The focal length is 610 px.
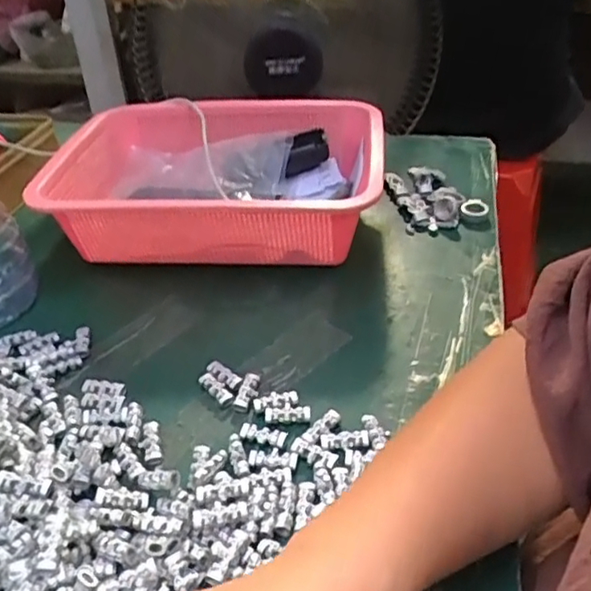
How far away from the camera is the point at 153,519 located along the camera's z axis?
0.332 metres

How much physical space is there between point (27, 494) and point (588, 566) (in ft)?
0.932

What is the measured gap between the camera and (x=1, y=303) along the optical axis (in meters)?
0.511

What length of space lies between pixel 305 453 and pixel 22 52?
172.7 cm

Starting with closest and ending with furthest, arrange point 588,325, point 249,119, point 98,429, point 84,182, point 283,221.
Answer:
1. point 588,325
2. point 98,429
3. point 283,221
4. point 84,182
5. point 249,119

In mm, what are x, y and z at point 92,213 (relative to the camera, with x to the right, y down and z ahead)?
(-167, -68, 501)

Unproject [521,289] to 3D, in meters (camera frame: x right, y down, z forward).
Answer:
(0.547, -0.015, 1.474)

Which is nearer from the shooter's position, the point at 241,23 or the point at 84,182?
the point at 84,182

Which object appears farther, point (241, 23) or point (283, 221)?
point (241, 23)

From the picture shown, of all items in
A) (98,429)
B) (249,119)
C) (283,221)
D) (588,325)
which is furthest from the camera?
(249,119)

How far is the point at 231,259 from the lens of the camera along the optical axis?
535 millimetres

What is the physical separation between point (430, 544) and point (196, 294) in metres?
0.311

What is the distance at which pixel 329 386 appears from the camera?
0.426 metres

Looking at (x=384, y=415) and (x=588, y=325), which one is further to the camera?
(x=384, y=415)

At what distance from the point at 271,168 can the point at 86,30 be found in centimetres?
24.6

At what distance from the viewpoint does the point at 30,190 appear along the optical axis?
49.8cm

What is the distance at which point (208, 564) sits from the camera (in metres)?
0.315

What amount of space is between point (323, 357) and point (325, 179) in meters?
0.209

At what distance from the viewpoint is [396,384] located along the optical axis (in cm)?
42.4

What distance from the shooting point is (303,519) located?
341 mm

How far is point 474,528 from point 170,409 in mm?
217

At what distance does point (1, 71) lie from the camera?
5.841ft

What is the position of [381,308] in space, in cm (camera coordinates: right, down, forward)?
(6.9, 1.1, 49.3)
